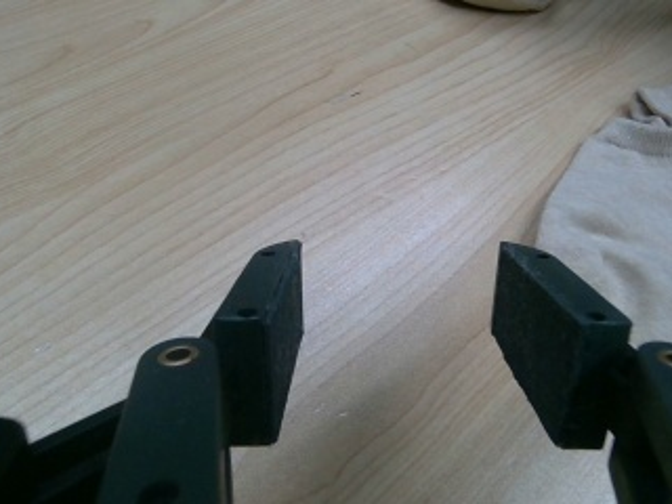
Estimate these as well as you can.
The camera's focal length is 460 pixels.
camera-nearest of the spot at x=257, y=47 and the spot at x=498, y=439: The spot at x=498, y=439
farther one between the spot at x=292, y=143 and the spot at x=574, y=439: The spot at x=292, y=143
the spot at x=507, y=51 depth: 240 mm
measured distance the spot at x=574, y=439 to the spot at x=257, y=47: 226 mm
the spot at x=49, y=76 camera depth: 219 mm
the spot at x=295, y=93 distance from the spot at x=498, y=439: 169 mm
